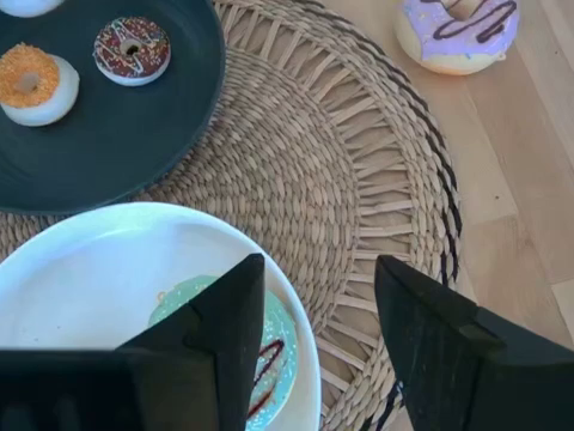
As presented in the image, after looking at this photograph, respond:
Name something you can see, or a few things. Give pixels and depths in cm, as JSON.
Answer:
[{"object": "round white plate", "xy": [59, 269], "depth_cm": 22.8}]

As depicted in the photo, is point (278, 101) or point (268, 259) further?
point (278, 101)

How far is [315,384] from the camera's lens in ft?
0.639

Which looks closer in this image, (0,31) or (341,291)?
(341,291)

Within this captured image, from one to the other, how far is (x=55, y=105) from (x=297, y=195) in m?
0.159

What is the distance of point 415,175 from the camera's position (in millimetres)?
254

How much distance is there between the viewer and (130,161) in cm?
24.5

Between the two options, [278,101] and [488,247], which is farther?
[278,101]

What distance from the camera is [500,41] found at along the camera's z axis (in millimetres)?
256

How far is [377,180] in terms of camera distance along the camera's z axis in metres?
0.253

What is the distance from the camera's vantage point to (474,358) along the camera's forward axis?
61 mm

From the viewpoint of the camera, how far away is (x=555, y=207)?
0.831 feet

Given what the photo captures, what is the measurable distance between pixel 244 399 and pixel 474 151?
0.241 m

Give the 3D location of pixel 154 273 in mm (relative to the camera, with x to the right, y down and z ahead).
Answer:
(-79, 34, 231)

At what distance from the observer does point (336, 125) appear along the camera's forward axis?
0.262 metres

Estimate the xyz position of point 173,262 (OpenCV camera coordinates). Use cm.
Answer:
(-6.8, 2.8, 23.2)

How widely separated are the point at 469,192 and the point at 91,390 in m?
0.261

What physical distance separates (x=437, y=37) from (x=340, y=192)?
4.79 inches
